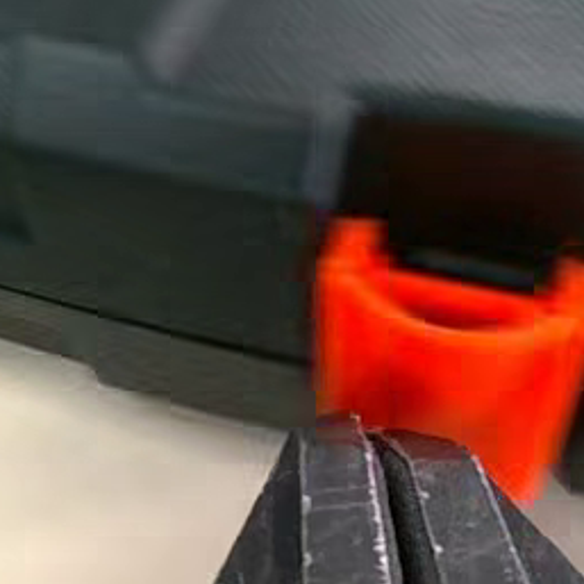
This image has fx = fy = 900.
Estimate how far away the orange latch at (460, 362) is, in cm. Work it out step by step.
Physical size ≈ 3.0 cm
Endpoints: (316, 334), (582, 386)
Size in pixels = √((582 - 316)² + (386 - 334)²) = 271 px
Distance = focal length × physical size / size in pixels = 900 × 3.0 / 271 = 10.0 cm
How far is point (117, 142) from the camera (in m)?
0.10
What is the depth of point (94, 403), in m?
0.15
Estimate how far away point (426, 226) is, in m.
0.10
